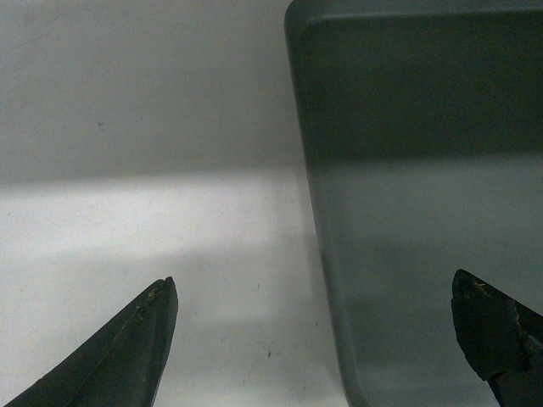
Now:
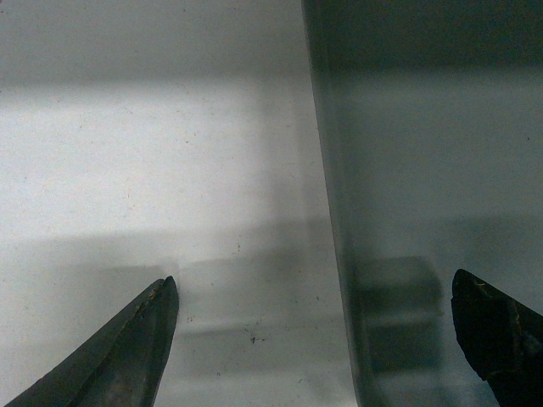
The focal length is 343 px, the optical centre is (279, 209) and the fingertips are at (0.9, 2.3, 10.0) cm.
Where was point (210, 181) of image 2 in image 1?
[237, 240]
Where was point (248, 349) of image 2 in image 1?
[265, 362]
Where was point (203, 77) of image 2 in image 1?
[233, 169]
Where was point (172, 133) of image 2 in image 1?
[211, 206]
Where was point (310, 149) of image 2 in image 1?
[308, 216]
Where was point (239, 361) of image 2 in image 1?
[259, 371]
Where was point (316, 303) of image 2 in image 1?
[316, 327]
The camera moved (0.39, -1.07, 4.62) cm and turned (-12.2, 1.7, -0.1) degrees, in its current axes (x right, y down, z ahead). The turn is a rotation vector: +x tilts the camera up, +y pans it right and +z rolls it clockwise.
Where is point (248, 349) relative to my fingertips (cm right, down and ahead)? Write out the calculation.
Same point in image 1: (265, 362)
Lens distortion: small
Without the rotation = (265, 362) rotated by (12.2, -1.7, 0.1) degrees = (256, 281)
Shift in y = 281 - 349 = -68 px
Pixels from centre = 281 - 209 = 72 px
Depth = (focal length * move down - pixels from centre * move ahead) / shift = (343 * (-1.07) - 72 * 4.62) / (-68) = (-367.01 - 332.64) / (-68) = -699.65 / (-68) = 10.3 cm
Right of the camera = (x - centre x) * depth / focal length = (248 - 279) * 10.3 / 343 = -0.9 cm
Down from the camera = (y - centre y) * depth / focal length = (349 - 209) * 10.3 / 343 = 4.2 cm
Offset = (right, down, depth) - fingertips = (-0.9, 4.2, 10.3) - (0.9, 2.3, 10.0) = (-1.8, 1.9, 0.3) cm
Is that point where the fingertips would close? no
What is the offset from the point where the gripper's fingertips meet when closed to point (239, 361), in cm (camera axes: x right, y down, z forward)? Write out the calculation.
Same point in image 1: (259, 371)
Lens distortion: small
Without the rotation = (259, 371) rotated by (12.2, -1.7, 0.1) degrees = (250, 289)
Shift in y = 289 - 361 = -72 px
Pixels from centre = 289 - 209 = 80 px
Depth = (focal length * move down - pixels from centre * move ahead) / shift = (343 * (-1.07) - 80 * 4.62) / (-72) = (-367.01 - 369.6) / (-72) = -736.61 / (-72) = 10.2 cm
Right of the camera = (x - centre x) * depth / focal length = (239 - 279) * 10.2 / 343 = -1.2 cm
Down from the camera = (y - centre y) * depth / focal length = (361 - 209) * 10.2 / 343 = 4.5 cm
Offset = (right, down, depth) - fingertips = (-1.2, 4.5, 10.2) - (0.9, 2.3, 10.0) = (-2.1, 2.2, 0.2) cm
Is that point where the fingertips would close? no
